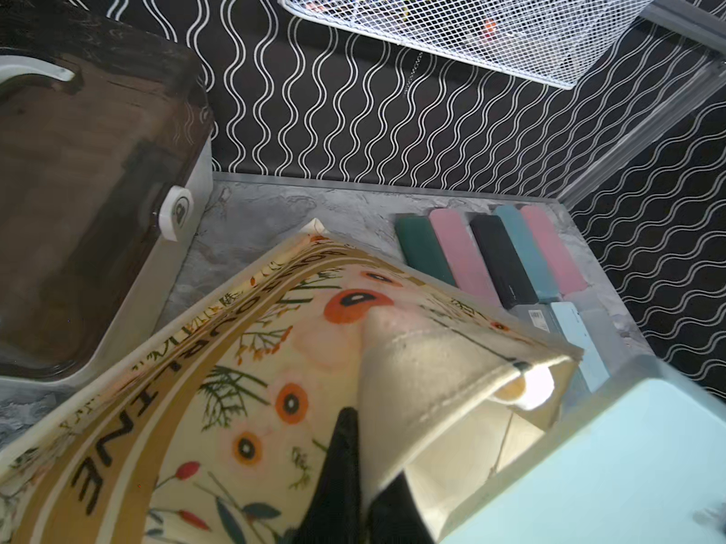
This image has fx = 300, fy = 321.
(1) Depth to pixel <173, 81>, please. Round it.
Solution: 12 in.
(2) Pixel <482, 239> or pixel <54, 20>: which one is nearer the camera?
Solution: Pixel <54, 20>.
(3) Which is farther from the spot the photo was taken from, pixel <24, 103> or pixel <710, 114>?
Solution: Pixel <710, 114>.
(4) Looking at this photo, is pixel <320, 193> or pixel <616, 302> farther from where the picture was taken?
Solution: Pixel <616, 302>.
